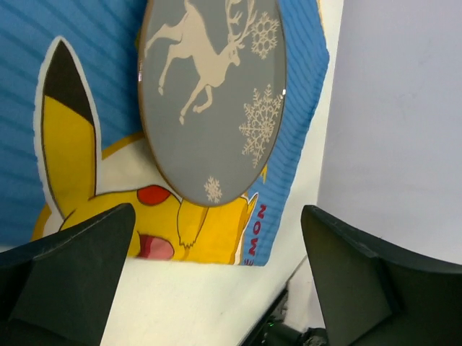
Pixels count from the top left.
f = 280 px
Along the gripper's pointing direction, how far is the fingertip plane from the plate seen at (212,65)? No need to be exact. Write numbers in words.
thirteen centimetres
